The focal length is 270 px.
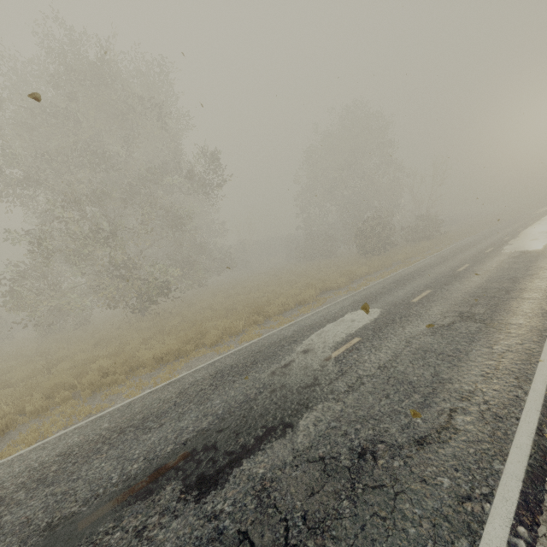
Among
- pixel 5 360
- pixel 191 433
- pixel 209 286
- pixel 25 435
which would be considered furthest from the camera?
pixel 209 286

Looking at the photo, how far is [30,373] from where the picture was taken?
10.7 meters

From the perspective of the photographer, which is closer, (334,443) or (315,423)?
(334,443)

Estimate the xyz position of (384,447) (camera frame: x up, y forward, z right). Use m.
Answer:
(-2.39, 3.75, 1.52)

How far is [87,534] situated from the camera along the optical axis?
3354 millimetres

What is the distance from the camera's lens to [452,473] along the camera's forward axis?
321 cm

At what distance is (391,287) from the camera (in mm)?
12625

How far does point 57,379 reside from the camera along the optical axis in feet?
29.2

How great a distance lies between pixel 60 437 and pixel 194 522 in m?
4.73

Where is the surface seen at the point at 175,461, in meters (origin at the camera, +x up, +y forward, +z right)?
(-2.94, 4.27, -1.53)

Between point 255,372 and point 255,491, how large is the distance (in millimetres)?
3412

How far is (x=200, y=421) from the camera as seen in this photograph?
17.1 ft

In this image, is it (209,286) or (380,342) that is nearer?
(380,342)

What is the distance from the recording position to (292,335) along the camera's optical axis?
29.9ft

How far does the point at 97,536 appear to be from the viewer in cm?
330

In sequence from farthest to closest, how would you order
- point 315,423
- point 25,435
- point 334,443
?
point 25,435
point 315,423
point 334,443

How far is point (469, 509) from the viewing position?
281 cm

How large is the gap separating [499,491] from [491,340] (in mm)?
3967

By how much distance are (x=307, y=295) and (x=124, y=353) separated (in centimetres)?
857

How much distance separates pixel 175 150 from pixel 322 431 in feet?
69.5

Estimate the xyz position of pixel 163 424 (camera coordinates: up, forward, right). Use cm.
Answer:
(-300, 543, -218)

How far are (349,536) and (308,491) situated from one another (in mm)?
668
